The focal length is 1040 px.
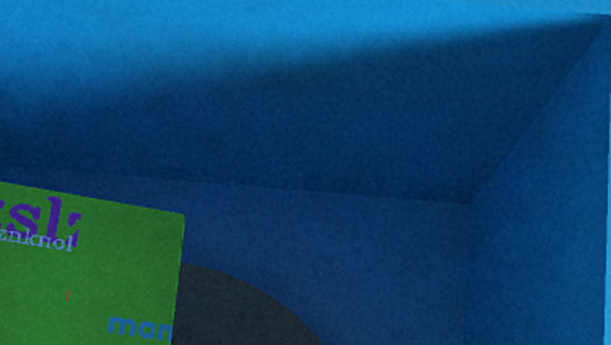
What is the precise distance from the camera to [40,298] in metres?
0.273

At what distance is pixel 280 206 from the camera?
46.5cm

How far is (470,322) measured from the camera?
17.07 inches

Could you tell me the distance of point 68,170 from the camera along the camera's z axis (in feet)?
1.531

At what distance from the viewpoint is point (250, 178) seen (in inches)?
17.78

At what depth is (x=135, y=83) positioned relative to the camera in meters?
0.338
